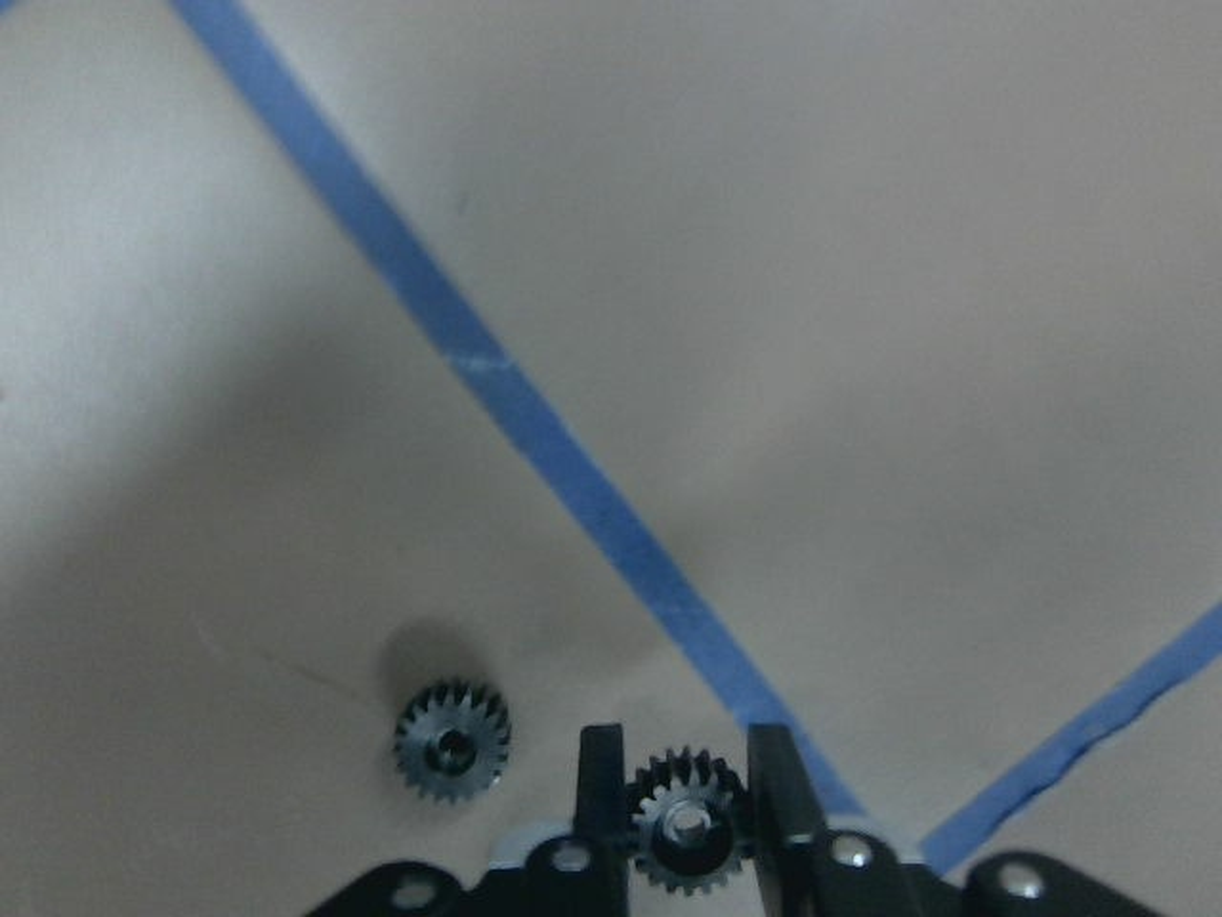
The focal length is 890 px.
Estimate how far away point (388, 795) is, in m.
0.176
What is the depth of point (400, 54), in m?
0.162
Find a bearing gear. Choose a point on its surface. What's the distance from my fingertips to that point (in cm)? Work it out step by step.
Where the fingertips would meet: pixel (684, 779), depth ≈ 16.0 cm
Bearing gear: pixel (451, 734), depth ≈ 16.9 cm
Forward = object depth − fingertip depth = 16.9 − 16.0 = 0.9 cm
Right of the fingertips ≈ -4.4 cm
Down from the fingertips ≈ -0.5 cm
Distance = √(forward² + right² + down²) = √(0.9² + (-4.4)² + (-0.5)²) = 4.5 cm
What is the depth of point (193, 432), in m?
0.165
